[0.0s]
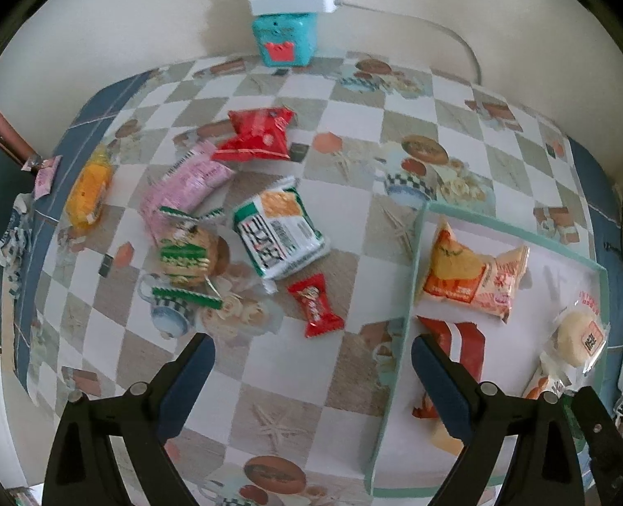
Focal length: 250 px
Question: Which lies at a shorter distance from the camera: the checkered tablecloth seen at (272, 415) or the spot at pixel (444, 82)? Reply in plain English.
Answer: Of the two, the checkered tablecloth seen at (272, 415) and the spot at pixel (444, 82), the one nearest the camera is the checkered tablecloth seen at (272, 415).

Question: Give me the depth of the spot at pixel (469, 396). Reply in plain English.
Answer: Seen from the camera, the spot at pixel (469, 396) lies at a depth of 6.0 centimeters.

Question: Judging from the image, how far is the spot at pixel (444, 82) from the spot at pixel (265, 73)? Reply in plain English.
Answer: Measured point to point, the spot at pixel (444, 82) and the spot at pixel (265, 73) are 26.3 centimeters apart.

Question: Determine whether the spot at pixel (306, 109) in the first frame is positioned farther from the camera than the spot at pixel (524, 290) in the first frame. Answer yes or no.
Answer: yes

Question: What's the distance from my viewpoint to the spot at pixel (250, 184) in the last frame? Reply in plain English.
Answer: From the lens, the spot at pixel (250, 184) in the last frame is about 22.8 centimeters away.

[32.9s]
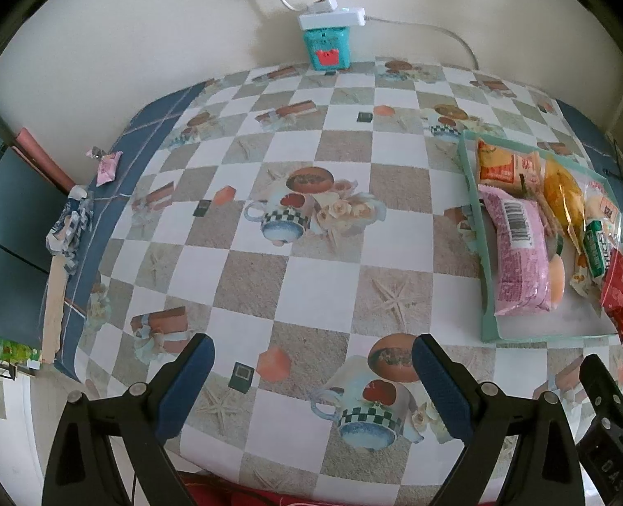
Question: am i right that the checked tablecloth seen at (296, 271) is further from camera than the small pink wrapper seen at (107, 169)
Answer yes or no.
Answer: no

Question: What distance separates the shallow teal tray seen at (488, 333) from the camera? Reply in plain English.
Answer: The range from the camera to the shallow teal tray seen at (488, 333) is 15.5 centimeters.

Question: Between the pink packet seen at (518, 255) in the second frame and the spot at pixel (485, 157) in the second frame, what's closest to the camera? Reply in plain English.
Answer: Looking at the pink packet seen at (518, 255) in the second frame and the spot at pixel (485, 157) in the second frame, what sits nearer the lens is the pink packet seen at (518, 255) in the second frame.

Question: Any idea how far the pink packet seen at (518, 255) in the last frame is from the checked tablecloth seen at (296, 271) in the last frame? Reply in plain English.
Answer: As the crow flies, the pink packet seen at (518, 255) in the last frame to the checked tablecloth seen at (296, 271) in the last frame is 18.5 centimeters.

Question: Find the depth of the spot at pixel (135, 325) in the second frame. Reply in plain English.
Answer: The distance between the lens and the spot at pixel (135, 325) in the second frame is 23.6 centimeters.

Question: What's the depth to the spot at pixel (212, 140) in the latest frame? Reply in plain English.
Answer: The camera sees the spot at pixel (212, 140) in the latest frame at a depth of 34.8 centimeters.

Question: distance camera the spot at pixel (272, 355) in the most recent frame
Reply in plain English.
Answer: The camera is separated from the spot at pixel (272, 355) in the most recent frame by 19.8 centimeters.

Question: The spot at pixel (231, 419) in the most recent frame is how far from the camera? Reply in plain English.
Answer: Seen from the camera, the spot at pixel (231, 419) in the most recent frame lies at a depth of 17.6 centimeters.

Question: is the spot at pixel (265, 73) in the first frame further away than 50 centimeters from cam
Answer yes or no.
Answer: no

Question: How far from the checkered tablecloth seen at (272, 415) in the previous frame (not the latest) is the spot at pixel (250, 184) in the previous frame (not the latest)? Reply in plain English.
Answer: Measured in 3D, the distance from the spot at pixel (250, 184) in the previous frame (not the latest) to the checkered tablecloth seen at (272, 415) in the previous frame (not the latest) is 20.2 centimeters.

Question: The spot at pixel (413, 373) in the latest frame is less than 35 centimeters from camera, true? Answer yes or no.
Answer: yes

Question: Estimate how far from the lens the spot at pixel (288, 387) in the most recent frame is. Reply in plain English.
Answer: From where the picture was taken, the spot at pixel (288, 387) in the most recent frame is about 18.3 centimeters away.

